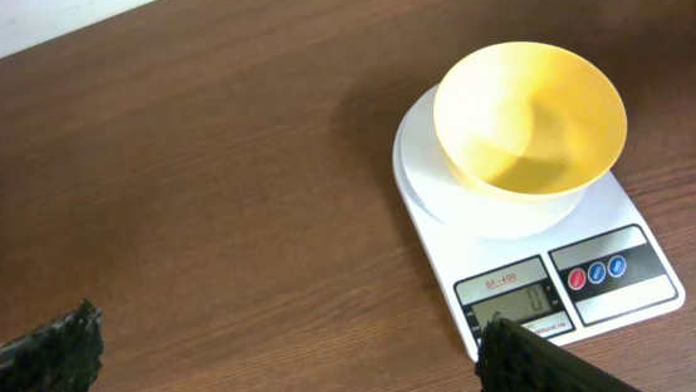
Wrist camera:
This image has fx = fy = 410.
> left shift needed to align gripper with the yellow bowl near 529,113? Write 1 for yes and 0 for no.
0
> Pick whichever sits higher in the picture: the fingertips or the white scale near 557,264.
The white scale near 557,264
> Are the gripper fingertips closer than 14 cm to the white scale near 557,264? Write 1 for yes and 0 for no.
0
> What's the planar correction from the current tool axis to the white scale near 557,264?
Right by 19.0 cm; down by 10.5 cm
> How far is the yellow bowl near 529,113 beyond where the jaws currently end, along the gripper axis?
Roughly 24.1 cm
